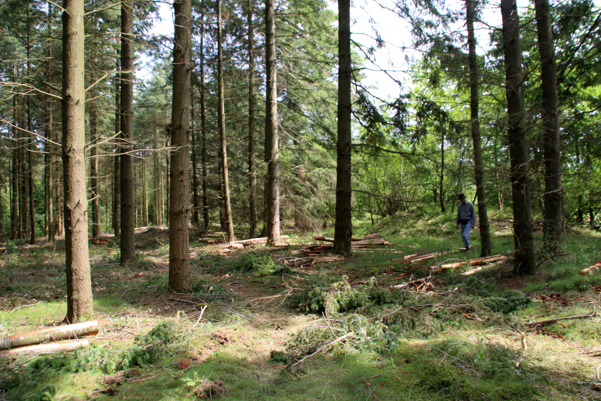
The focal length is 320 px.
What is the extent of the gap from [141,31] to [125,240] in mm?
7380

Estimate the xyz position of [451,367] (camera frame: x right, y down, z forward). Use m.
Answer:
(1.57, 1.73, 3.37)

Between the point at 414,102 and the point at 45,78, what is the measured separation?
14.8m

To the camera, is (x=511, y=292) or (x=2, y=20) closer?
(x=511, y=292)

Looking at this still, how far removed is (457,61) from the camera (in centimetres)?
888

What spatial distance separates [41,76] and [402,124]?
15249mm

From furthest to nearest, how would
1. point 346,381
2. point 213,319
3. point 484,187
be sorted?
point 484,187
point 213,319
point 346,381

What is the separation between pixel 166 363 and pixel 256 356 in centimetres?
109

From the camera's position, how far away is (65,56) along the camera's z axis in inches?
176

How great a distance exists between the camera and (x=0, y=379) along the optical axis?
3.16 meters

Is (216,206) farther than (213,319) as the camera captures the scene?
Yes

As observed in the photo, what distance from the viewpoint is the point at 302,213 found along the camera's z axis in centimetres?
1677

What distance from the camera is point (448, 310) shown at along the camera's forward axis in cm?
502

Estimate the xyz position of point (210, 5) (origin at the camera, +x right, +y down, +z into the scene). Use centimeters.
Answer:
(-446, -959, 1602)

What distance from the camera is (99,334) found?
4.46 metres

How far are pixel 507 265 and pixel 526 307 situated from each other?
2563mm

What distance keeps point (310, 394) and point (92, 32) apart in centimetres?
1286

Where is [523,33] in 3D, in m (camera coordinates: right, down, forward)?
(7.24, -5.41, 10.54)

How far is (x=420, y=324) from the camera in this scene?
468 cm

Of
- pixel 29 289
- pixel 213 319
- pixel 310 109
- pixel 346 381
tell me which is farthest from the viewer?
pixel 310 109

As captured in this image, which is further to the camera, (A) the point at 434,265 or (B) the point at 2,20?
(B) the point at 2,20

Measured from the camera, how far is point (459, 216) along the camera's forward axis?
1119 centimetres

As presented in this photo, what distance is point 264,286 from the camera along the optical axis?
7.88 m
